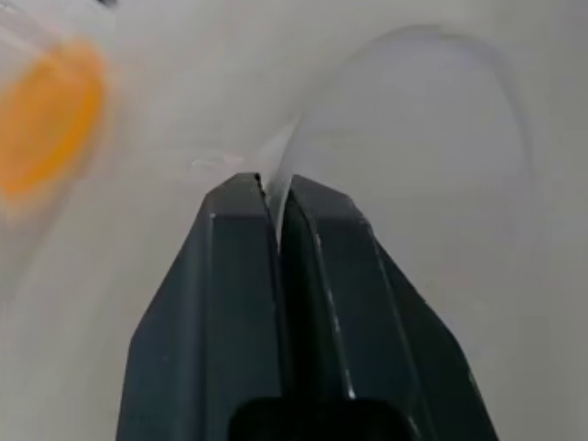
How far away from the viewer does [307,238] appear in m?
0.07

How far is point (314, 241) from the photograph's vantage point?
0.07 metres

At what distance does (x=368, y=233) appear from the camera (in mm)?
75

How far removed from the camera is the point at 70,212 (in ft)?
1.10

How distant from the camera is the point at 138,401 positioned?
6.2 centimetres

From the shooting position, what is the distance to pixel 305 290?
0.07 m

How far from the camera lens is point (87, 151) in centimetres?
35.1

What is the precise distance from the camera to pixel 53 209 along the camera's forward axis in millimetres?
344
